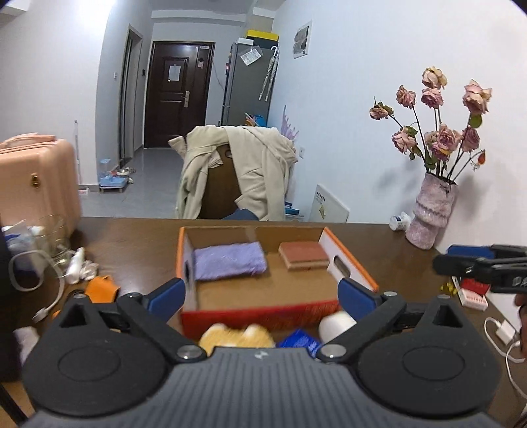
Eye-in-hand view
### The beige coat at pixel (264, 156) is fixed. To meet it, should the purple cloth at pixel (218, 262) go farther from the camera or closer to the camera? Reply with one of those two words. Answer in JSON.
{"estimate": "farther"}

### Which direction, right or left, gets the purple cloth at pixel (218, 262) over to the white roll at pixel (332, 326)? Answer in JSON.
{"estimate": "right"}

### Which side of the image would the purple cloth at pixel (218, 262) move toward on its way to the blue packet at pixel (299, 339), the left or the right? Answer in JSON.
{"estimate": "right"}

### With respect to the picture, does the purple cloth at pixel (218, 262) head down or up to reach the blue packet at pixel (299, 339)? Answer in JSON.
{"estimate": "down"}

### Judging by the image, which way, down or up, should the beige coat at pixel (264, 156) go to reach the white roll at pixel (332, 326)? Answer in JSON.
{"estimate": "down"}

